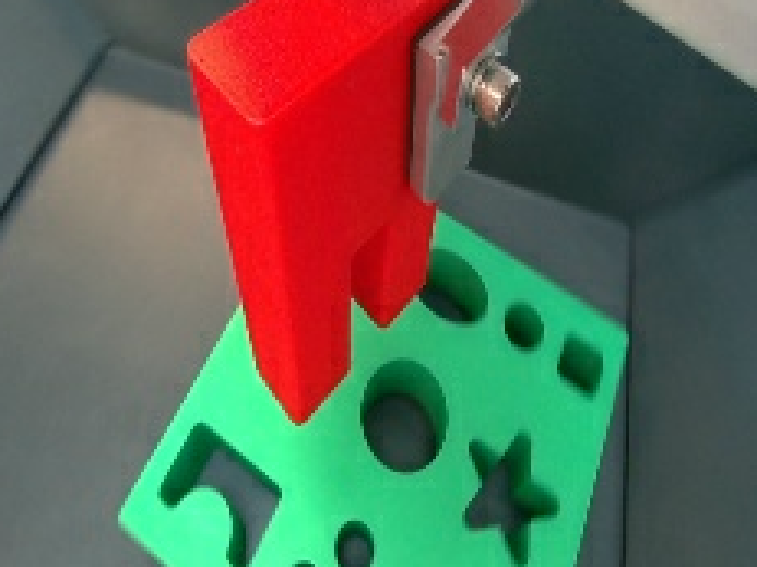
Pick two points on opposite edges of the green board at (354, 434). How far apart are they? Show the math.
Real span ~ 23.0 cm
Opposite edges: (213, 352), (575, 563)
Span in the image = sqrt((575 - 213)**2 + (563 - 352)**2) = 419 px
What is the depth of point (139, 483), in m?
0.29
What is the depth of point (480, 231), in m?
0.42
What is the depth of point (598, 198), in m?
0.42
